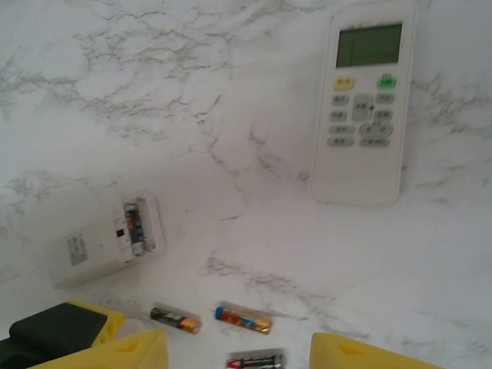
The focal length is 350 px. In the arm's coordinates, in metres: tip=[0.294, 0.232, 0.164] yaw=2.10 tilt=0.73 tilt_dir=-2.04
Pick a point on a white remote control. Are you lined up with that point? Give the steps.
White remote control: pixel (363, 106)
Where the gripper would land if lowered vertically: (339, 303)
Gap right in the picture ≈ 0.023 m
Gap up in the picture ≈ 0.123 m
Picture right, in the arm's axes = (cos(yaw), sin(yaw)) = (cos(2.10), sin(2.10)) = (-0.505, 0.863)
Picture up, in the arm's axes = (-sin(yaw), cos(yaw)) = (-0.863, -0.505)
Move = gap right × picture right + gap up × picture up = 0.023 × (-0.505, 0.863) + 0.123 × (-0.863, -0.505) = (-0.118, -0.042) m
New position = tip + move = (0.294, 0.232) + (-0.118, -0.042) = (0.176, 0.190) m
Distance to move = √((-0.118)² + (-0.042)²) = 0.125 m
Lined up (within 0.02 m)? 0.125 ≥ 0.02, so no
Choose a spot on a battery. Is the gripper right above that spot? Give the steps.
Battery: pixel (187, 324)
Where the gripper would land if lowered vertically: (339, 303)
Gap right in the picture ≈ -0.114 m
Gap up in the picture ≈ -0.020 m
Picture right, in the arm's axes = (cos(yaw), sin(yaw)) = (cos(2.10), sin(2.10)) = (-0.505, 0.863)
Picture up, in the arm's axes = (-sin(yaw), cos(yaw)) = (-0.863, -0.505)
Move = gap right × picture right + gap up × picture up = -0.114 × (-0.505, 0.863) + (-0.020) × (-0.863, -0.505) = (0.075, -0.088) m
New position = tip + move = (0.294, 0.232) + (0.075, -0.088) = (0.369, 0.144) m
Distance to move = √(0.075² + (-0.088)²) = 0.116 m
Lined up (within 0.02 m)? 0.116 ≥ 0.02, so no
